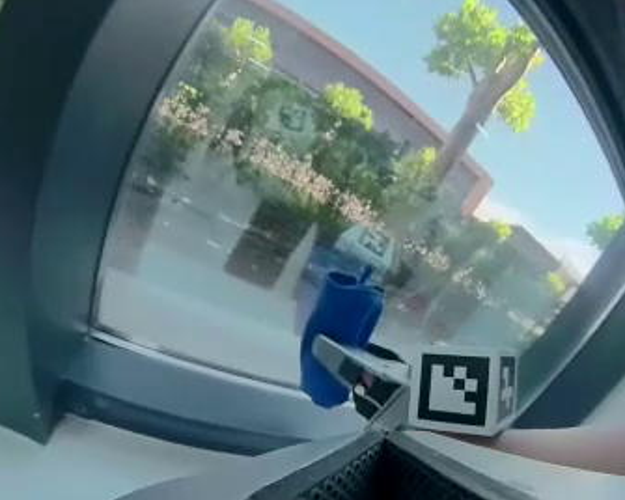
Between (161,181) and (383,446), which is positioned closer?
(383,446)

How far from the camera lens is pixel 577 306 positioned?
0.48m

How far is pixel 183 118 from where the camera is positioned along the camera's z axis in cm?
26.3

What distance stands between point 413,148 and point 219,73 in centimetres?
22.0

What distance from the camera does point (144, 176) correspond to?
0.27 meters

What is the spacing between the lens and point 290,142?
0.978ft

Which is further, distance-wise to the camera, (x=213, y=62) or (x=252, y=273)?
(x=252, y=273)

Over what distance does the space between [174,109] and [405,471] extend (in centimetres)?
32.0

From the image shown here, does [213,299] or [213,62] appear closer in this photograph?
[213,62]

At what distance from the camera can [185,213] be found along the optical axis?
30.2 cm

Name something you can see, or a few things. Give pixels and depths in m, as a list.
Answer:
- cloth [336,336]: 0.277 m

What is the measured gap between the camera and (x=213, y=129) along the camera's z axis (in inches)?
10.88

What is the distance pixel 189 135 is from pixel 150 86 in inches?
2.52

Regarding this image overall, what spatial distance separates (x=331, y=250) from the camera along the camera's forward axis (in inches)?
13.88

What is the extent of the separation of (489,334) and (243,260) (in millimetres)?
497

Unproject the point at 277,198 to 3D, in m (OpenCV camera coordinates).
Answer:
(-0.039, -0.057, 0.319)

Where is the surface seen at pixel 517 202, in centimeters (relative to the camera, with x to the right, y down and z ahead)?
(30.8, -8.5, 36.3)

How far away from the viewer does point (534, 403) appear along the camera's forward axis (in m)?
0.50
